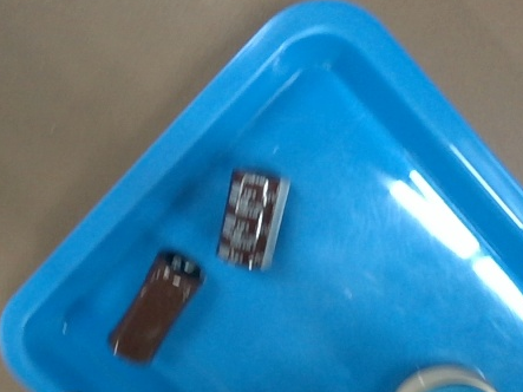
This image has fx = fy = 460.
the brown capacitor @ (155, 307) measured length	6.3 centimetres
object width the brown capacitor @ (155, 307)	2.3 centimetres
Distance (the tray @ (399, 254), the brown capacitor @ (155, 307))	13.4 centimetres
